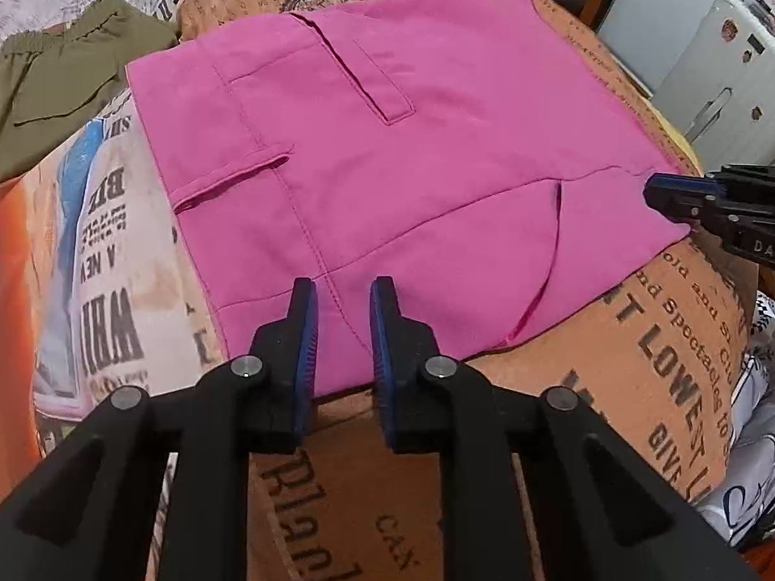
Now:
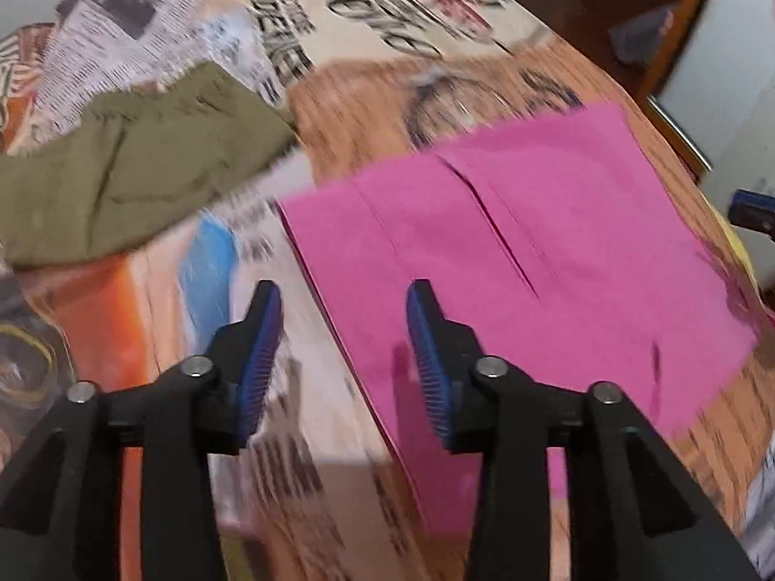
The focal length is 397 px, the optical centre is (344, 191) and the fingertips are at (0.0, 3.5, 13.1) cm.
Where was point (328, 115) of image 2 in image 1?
[207, 16]
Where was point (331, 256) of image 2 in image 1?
[162, 102]
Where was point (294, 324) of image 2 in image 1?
[132, 178]
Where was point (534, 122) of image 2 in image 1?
out of view
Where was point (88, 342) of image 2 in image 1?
out of view
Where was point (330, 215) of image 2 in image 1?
[169, 69]
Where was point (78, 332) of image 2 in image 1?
out of view
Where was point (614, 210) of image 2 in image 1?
[507, 69]
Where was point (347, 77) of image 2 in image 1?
out of view
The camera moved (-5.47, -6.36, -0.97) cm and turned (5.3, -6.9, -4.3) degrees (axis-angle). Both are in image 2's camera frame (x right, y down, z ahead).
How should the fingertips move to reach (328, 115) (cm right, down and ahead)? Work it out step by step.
Match in image 1: (207, 16)
Lens distortion: too large to triangulate
Estimated depth ≈ 32.4 cm
Right of the camera = (x - centre x) * depth / focal length = (328 - 344) * 32.4 / 397 = -1.3 cm
Down from the camera = (y - centre y) * depth / focal length = (115 - 191) * 32.4 / 397 = -6.2 cm
Offset = (right, down, depth) - fingertips = (-1.3, -6.2, 32.4) - (0.0, 3.5, 13.1) = (-1.3, -9.7, 19.3) cm
Between the fingers? no
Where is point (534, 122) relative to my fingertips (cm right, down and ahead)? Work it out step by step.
Match in image 1: out of view, so can't triangulate
Estimated depth ≈ 30.0 cm
Right of the camera ≈ 15.8 cm
Down from the camera ≈ -5.7 cm
Offset = (right, down, depth) - fingertips = (15.8, -5.7, 30.0) - (0.0, 3.5, 13.1) = (15.8, -9.2, 16.9) cm
Between the fingers? no
